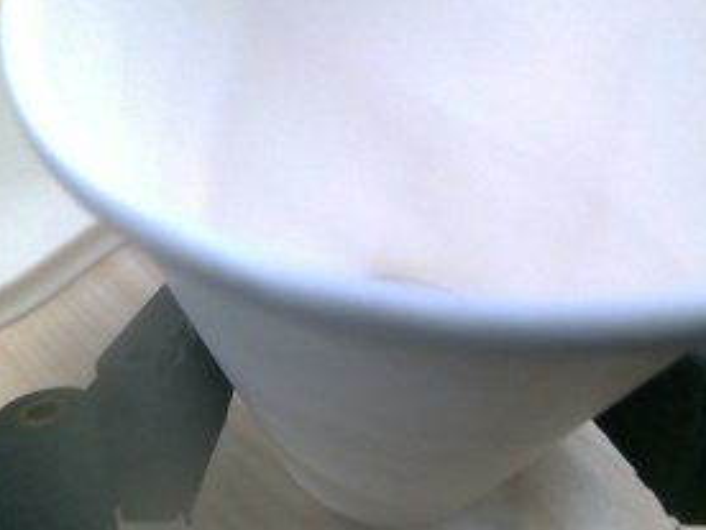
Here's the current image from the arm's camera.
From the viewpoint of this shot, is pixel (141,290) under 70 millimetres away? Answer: no
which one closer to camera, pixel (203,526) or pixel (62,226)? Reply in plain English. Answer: Pixel (203,526) is nearer.
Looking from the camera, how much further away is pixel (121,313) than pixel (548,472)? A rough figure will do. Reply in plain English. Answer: Around 21 millimetres deeper.
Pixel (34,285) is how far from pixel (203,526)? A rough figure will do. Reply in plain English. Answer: Just about 70 millimetres.
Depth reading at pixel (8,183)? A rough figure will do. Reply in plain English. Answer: Its depth is about 149 millimetres.
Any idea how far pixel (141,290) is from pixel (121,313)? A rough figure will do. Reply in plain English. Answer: 7 millimetres
